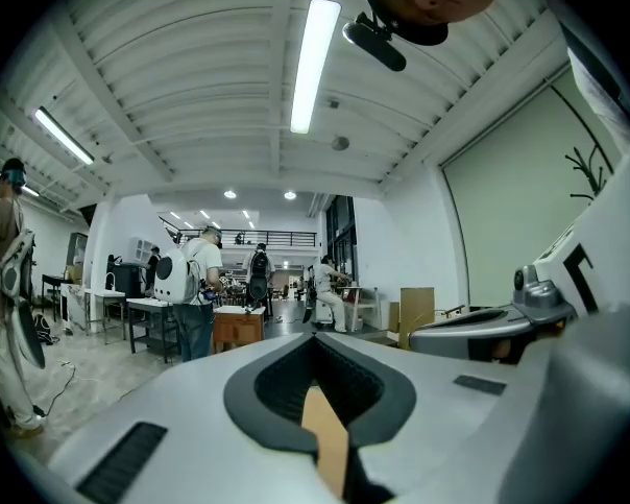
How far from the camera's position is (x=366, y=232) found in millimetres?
3384

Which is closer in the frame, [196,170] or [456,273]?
[456,273]

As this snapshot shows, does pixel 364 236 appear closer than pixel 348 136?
No

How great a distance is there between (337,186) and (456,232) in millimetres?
1871

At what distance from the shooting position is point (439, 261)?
5.312 ft

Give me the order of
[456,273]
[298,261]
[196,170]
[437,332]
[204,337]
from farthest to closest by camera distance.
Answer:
[298,261], [196,170], [456,273], [204,337], [437,332]

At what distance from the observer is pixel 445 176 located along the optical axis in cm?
165.4

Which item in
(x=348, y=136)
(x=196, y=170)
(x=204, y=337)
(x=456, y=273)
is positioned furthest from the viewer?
(x=196, y=170)

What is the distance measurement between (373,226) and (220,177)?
2913mm

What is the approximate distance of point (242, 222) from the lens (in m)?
4.840

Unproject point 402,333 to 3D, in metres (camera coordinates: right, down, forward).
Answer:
(1.323, 1.227, 2.049)

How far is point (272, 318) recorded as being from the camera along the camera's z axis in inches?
129.80

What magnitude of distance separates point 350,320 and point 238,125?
3148 millimetres

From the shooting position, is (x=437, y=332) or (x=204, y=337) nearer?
(x=437, y=332)

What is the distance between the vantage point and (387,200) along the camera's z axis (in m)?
2.629

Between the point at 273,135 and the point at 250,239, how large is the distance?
3889mm

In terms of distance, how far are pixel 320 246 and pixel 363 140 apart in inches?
137.66

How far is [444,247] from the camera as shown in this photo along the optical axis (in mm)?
1553

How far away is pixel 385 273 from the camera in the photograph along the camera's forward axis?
2.680 metres

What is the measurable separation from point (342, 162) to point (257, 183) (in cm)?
136.1

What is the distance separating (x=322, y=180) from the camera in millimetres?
2487

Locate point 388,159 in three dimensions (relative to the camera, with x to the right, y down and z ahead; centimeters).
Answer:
(112.2, -142.1, 208.9)

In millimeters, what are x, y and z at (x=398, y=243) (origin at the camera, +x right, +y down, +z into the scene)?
(1350, -138, 2364)
